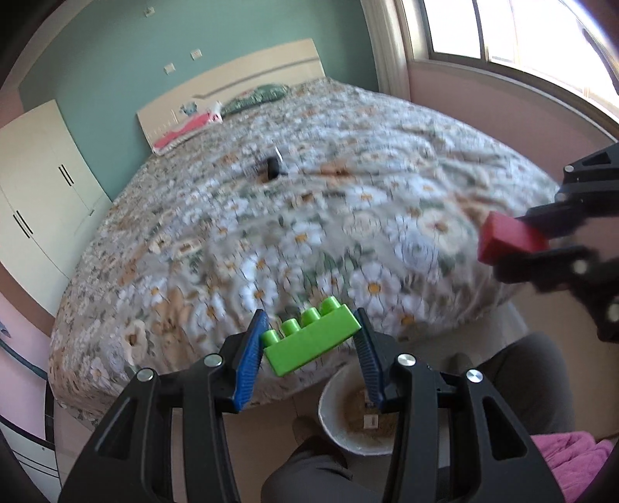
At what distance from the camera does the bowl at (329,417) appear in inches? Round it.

18 inches

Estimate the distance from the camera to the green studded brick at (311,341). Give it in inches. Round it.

4 inches

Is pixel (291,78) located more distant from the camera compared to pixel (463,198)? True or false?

true

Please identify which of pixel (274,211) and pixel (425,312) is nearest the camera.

pixel (425,312)

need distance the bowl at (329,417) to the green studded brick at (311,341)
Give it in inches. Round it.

20 inches

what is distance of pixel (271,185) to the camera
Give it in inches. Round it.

23 inches

